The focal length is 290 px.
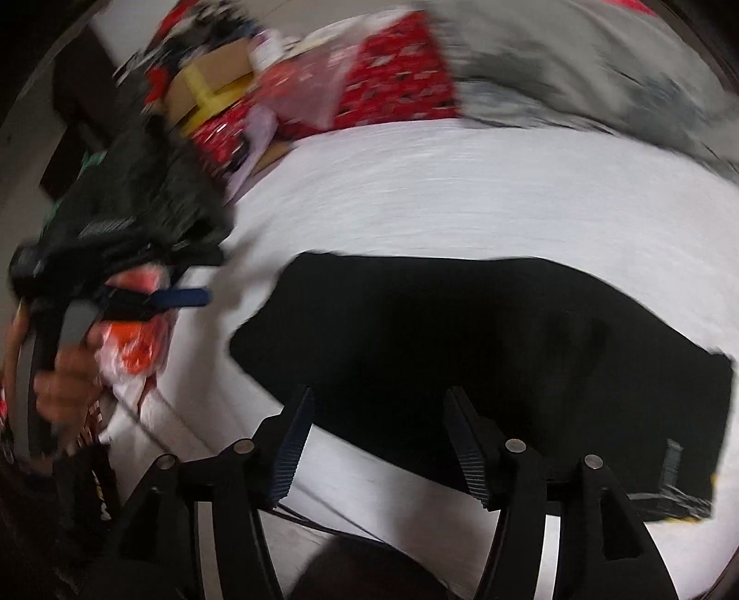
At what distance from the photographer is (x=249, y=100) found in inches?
22.27

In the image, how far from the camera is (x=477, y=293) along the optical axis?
19.4 cm

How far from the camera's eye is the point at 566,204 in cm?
21.4

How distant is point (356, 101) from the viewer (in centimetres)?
49.2

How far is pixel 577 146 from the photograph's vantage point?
0.855 feet

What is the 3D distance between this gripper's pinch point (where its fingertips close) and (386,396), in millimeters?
59

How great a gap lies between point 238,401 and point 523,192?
34.9cm

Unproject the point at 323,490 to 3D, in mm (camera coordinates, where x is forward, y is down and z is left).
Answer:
(180, 129, 39)

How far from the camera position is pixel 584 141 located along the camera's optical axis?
0.865ft

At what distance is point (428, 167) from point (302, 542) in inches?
16.38

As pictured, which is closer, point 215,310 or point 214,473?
point 214,473

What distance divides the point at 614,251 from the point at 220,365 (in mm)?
401

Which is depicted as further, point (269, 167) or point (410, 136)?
point (269, 167)

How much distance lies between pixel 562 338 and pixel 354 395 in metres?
0.149

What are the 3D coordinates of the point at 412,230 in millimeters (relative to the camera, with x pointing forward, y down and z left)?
(263, -83, -34)

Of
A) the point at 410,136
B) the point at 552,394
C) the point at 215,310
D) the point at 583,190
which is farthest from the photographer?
the point at 410,136

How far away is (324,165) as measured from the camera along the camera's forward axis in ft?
1.432

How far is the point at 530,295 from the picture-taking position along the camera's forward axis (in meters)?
0.181

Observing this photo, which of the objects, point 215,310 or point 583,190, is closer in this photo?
point 583,190

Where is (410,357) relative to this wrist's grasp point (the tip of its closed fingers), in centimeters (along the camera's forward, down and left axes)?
(6.1, -0.9, -2.2)

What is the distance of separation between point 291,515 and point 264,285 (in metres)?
0.239

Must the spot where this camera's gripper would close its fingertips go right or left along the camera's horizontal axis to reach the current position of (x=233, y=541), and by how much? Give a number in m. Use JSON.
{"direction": "left", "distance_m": 0.031}

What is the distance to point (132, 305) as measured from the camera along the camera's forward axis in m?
0.175

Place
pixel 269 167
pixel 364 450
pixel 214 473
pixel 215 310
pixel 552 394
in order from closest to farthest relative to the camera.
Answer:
pixel 214 473, pixel 552 394, pixel 364 450, pixel 215 310, pixel 269 167

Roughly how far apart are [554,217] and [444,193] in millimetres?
119

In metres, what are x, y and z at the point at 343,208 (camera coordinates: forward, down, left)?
(0.330, -0.132, 0.040)

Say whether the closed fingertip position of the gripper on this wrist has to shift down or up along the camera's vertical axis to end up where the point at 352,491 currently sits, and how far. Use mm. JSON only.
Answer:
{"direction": "down", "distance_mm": 87}
